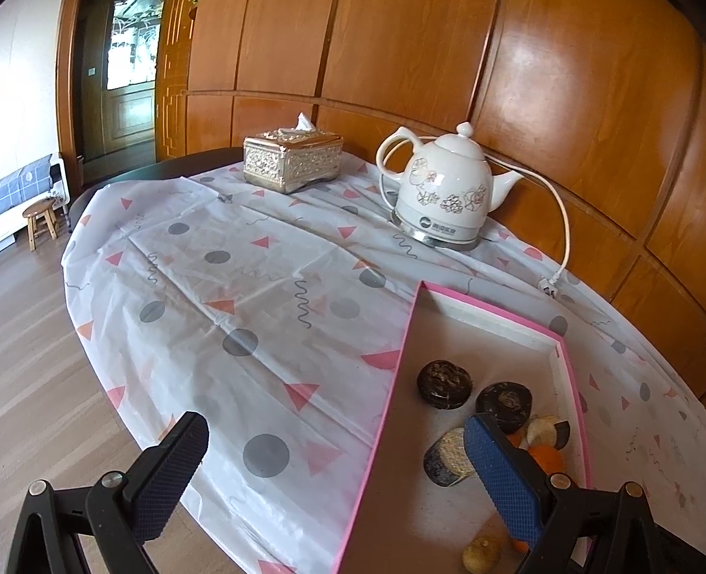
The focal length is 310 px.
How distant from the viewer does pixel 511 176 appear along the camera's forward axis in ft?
1.350

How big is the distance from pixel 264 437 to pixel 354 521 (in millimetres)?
84

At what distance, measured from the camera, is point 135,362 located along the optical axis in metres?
0.206

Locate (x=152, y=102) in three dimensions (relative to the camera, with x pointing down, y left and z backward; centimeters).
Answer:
(-240.0, 238.9, -269.1)

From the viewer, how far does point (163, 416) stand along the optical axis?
0.183 m

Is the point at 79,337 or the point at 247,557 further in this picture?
the point at 79,337

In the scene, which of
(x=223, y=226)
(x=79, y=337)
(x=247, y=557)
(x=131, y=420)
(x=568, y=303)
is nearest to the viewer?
(x=247, y=557)

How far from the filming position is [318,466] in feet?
0.551

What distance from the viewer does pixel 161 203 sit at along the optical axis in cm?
42.5

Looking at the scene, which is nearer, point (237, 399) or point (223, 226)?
point (237, 399)

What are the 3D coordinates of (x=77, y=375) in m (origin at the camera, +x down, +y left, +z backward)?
(0.082, 0.286, -0.211)

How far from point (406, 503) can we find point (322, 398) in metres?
0.096

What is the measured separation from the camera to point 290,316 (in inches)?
10.78

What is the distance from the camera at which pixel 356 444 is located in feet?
0.610

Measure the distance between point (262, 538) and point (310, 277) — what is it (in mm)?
252

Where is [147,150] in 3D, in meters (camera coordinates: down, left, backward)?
(-1.707, 2.358, -2.770)

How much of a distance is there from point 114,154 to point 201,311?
12.606ft

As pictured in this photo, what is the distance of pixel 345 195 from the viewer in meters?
0.538

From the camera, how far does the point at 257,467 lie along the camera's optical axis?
0.160 metres

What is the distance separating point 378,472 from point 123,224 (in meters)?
0.455

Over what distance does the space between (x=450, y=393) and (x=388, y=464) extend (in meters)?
0.070

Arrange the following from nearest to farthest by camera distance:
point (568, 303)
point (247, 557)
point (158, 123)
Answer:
point (247, 557) → point (568, 303) → point (158, 123)

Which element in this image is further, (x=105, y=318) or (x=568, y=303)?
(x=568, y=303)
